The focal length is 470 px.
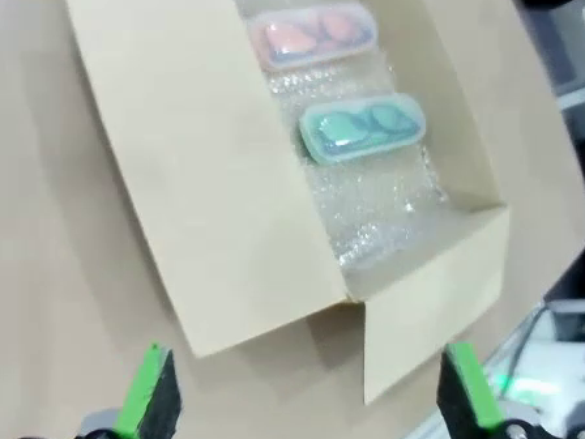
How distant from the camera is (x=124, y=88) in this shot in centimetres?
34.5

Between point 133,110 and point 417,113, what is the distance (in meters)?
0.340

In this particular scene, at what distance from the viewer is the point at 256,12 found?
1.515 ft

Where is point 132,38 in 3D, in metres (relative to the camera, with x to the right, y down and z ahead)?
(-0.128, -0.145, 0.347)

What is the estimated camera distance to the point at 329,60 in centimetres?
51.3

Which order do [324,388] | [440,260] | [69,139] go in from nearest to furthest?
[69,139] → [440,260] → [324,388]

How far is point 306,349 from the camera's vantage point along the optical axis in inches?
18.15

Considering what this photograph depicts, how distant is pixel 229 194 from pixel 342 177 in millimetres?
176

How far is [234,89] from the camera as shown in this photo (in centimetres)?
35.8

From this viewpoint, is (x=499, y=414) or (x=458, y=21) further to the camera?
(x=458, y=21)

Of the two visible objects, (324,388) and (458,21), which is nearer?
(324,388)

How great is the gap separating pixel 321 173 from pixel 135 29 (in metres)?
0.233

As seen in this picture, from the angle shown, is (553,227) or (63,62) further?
(553,227)

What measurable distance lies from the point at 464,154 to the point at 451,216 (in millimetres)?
75

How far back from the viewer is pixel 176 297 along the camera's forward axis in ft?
1.141

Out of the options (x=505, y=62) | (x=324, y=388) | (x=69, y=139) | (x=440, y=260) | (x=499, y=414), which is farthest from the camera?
(x=505, y=62)

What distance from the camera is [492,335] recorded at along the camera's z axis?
0.614m

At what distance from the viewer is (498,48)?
2.385 feet

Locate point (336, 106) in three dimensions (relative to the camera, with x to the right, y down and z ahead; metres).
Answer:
(0.047, -0.122, 0.502)

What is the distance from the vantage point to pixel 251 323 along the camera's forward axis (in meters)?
0.357

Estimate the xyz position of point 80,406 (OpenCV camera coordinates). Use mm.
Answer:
(-175, 155, 344)

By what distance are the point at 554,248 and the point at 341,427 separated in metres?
0.505

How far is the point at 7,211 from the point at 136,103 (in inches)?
5.47
